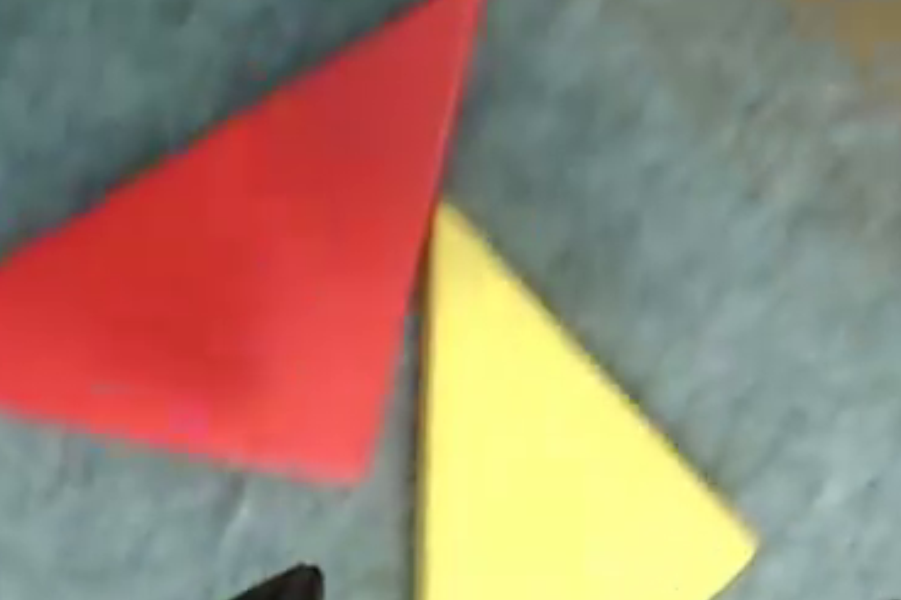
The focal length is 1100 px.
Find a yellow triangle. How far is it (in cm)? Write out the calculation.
Location: (574, 542)
Opposite edges: (421, 538), (752, 547)
Span in the image = sqrt((752 - 421)**2 + (547 - 538)**2) = 331 px
Actual span ~ 5.2 cm
Distance from the camera = focal length * actual span / span in the image = 1100 * 5.2 / 331 = 17.3 cm
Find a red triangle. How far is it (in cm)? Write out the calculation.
Location: (214, 314)
Opposite edges: (159, 165), (351, 478)
Span in the image = sqrt((351 - 159)**2 + (478 - 165)**2) = 367 px
Actual span ~ 4.9 cm
Distance from the camera = focal length * actual span / span in the image = 1100 * 4.9 / 367 = 14.7 cm
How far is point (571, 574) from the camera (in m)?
0.164
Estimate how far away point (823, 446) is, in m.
0.170
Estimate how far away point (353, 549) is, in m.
0.163
